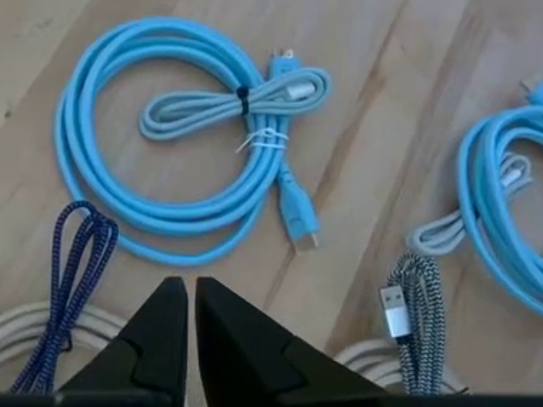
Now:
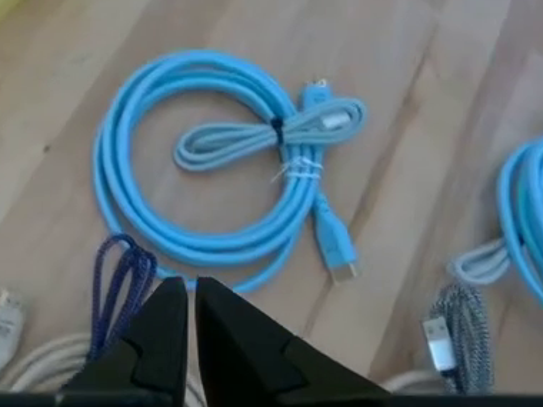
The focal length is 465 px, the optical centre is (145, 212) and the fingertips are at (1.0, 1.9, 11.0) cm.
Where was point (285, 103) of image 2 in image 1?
[251, 72]
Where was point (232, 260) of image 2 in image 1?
[196, 229]
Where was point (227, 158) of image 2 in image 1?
[192, 127]
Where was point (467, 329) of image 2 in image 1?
[423, 299]
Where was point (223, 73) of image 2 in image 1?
[189, 41]
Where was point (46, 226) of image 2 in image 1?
[6, 193]
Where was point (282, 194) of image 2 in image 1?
[247, 164]
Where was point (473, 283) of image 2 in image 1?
[430, 254]
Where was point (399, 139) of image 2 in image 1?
[364, 112]
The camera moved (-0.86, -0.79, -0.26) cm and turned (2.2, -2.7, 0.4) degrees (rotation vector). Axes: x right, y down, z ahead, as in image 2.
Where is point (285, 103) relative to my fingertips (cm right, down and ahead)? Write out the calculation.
Match in image 1: (251, 72)
Lens distortion: small
With the camera's turn undone = (251, 72) rotated by (-2.2, 2.7, -0.4) degrees = (272, 89)
Shift in y = 89 − 103 = -14 px
Pixels from centre = 89 − 212 = -123 px
Depth = (focal length × move down − pixels from centre × move ahead) / shift = (465 × (-0.79) − (-123) × (-0.26)) / (-14) = (-367.35 − 31.98) / (-14) = -399.33 / (-14) = 28.5 cm
Right of the camera = (x − centre x) × depth / focal length = (285 − 145) × 28.5 / 465 = 8.6 cm
Down from the camera = (y − centre y) × depth / focal length = (103 − 212) × 28.5 / 465 = -6.7 cm
Offset = (right, down, depth) − fingertips = (8.6, -6.7, 28.5) − (1.0, 1.9, 11.0) = (7.6, -8.6, 17.5) cm
Would the fingertips close on that exact spot? no
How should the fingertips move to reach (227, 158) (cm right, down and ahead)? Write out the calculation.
Match in image 1: (192, 127)
Lens distortion: small
With the camera's turn undone = (192, 127) rotated by (-2.2, 2.7, -0.4) degrees = (213, 144)
Shift in x = 213 − 227 = -14 px
Pixels from centre = 213 − 145 = 68 px
Depth = (focal length × move right − pixels from centre × move ahead) / shift = (465 × (-0.86) − 68 × (-0.26)) / (-14) = (-399.9 − (-17.68)) / (-14) = -382.22 / (-14) = 27.3 cm
Right of the camera = (x − centre x) × depth / focal length = (227 − 145) × 27.3 / 465 = 4.8 cm
Down from the camera = (y − centre y) × depth / focal length = (158 − 212) × 27.3 / 465 = -3.2 cm
Offset = (right, down, depth) − fingertips = (4.8, -3.2, 27.3) − (1.0, 1.9, 11.0) = (3.8, -5.1, 16.3) cm
Would the fingertips close on that exact spot? no
